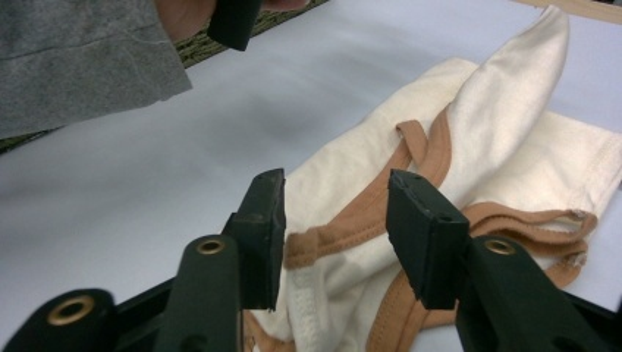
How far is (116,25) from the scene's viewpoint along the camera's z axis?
0.13 m

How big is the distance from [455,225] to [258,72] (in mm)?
245

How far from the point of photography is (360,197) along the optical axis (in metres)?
0.17

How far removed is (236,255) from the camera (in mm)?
64

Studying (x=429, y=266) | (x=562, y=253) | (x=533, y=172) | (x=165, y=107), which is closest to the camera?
(x=429, y=266)

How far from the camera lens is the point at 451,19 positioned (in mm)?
311

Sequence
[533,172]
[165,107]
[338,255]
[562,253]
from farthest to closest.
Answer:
[165,107], [533,172], [562,253], [338,255]

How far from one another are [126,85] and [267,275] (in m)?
0.12

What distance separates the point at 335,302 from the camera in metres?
0.14

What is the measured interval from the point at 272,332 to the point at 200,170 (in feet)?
0.38

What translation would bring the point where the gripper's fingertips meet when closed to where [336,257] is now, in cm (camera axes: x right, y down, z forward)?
(0.2, 2.7, 1.8)

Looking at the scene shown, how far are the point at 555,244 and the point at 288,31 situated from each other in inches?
11.24

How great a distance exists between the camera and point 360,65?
0.27m

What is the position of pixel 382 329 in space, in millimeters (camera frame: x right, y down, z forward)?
(31, 66, 136)

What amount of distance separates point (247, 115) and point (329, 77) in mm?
77

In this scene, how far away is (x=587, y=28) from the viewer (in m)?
0.28

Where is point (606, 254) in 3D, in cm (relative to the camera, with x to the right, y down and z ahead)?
(14.0, 3.8, 15.0)

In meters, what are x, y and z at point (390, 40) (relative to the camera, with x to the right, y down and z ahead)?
(0.075, -0.125, 0.295)

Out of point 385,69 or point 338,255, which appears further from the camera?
point 385,69

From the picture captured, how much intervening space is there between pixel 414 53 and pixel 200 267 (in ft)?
0.90

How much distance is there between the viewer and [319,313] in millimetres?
120

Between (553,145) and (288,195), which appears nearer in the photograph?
(288,195)

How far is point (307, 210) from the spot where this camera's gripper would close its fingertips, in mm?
56

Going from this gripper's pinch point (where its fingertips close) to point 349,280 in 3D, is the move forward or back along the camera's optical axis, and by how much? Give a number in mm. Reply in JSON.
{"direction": "forward", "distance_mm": 23}

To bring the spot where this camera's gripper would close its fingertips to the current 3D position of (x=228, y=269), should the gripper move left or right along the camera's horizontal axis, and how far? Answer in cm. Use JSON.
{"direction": "left", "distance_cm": 2.4}

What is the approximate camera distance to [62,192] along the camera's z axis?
21.0 cm

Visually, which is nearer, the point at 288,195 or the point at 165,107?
the point at 288,195
